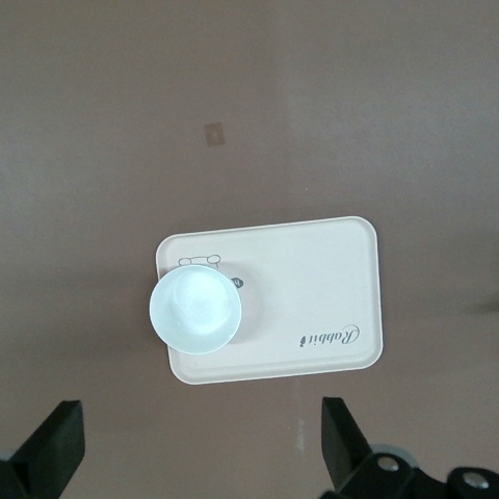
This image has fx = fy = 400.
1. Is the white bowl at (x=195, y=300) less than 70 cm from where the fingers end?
yes
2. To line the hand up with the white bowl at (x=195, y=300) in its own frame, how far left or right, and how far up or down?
left: 3.7 cm, down: 3.8 cm
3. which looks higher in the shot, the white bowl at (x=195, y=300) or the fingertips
the white bowl at (x=195, y=300)
